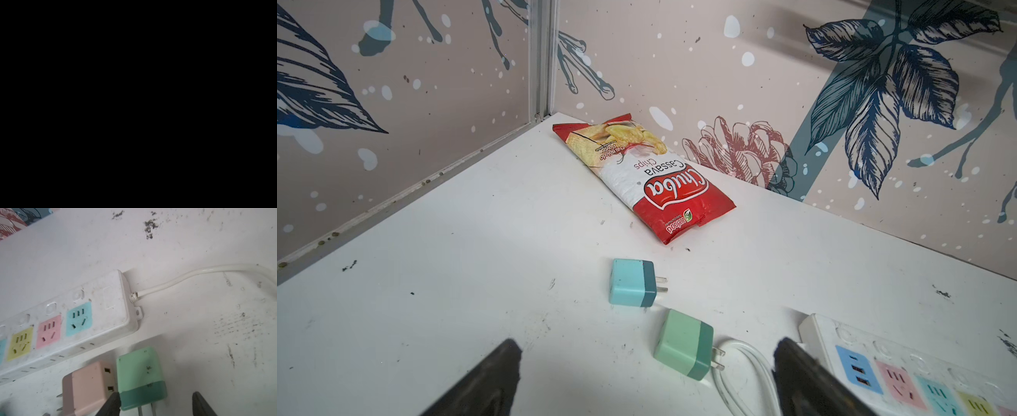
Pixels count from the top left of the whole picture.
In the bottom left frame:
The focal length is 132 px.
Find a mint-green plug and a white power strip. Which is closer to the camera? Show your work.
Mint-green plug: at (141, 376), depth ~ 12.2 cm
White power strip: at (98, 303), depth ~ 15.7 cm
Comparison: 12.2 < 15.7
Answer: mint-green plug
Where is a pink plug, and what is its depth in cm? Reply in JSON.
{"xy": [88, 390], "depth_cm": 12.9}
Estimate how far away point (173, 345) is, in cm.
14.9
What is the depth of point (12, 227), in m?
0.387
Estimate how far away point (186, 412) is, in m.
0.124
